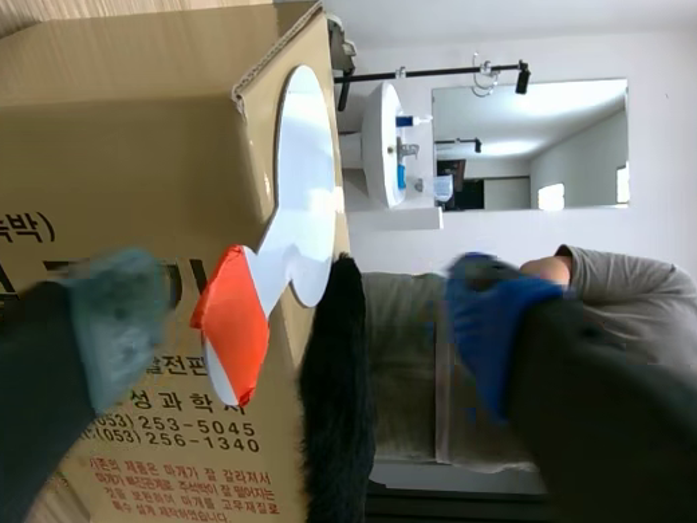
point (x=451, y=15) to point (x=438, y=487) dist (metres) ... 1.84
point (x=172, y=425) to point (x=640, y=160) dist (metres) ... 2.53
point (x=424, y=94) to point (x=434, y=232) dist (metres) ... 0.65
lens-to-point (x=438, y=487) distance (metres) ... 0.87
